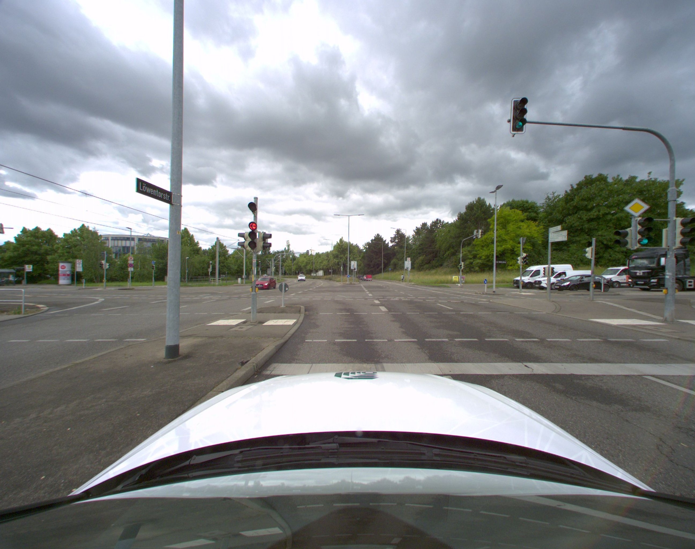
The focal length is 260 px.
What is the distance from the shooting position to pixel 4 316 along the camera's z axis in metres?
10.1

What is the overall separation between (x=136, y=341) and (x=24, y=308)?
43.6 feet

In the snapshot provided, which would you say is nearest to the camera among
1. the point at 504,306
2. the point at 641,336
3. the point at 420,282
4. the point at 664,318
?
the point at 641,336

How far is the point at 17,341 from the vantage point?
20.6 feet

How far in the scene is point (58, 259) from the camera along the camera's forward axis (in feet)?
168

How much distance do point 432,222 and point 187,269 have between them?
2328 inches

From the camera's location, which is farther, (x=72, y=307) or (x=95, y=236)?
(x=95, y=236)

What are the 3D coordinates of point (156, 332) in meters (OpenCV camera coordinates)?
(-5.32, 1.58, 7.04)

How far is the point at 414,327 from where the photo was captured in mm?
7450

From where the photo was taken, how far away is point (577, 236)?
43733 millimetres

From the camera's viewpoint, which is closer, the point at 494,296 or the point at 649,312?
the point at 649,312

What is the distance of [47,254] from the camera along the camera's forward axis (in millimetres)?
53258

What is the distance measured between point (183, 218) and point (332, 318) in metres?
5.65

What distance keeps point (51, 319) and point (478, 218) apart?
56.6m

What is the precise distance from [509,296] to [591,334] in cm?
1209

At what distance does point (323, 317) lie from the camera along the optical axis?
29.9 feet

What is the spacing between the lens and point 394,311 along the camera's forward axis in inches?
412

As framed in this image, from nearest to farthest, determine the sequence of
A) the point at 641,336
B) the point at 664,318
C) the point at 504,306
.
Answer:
1. the point at 641,336
2. the point at 664,318
3. the point at 504,306

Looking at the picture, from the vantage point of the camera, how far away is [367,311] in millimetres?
10647

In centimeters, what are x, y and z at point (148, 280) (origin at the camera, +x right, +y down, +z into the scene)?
(-3702, 137, 4727)

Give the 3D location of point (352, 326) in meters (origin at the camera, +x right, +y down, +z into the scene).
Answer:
(-0.01, 1.56, 7.65)

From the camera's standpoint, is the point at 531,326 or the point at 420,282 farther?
the point at 420,282

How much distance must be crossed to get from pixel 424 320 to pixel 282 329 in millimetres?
4471
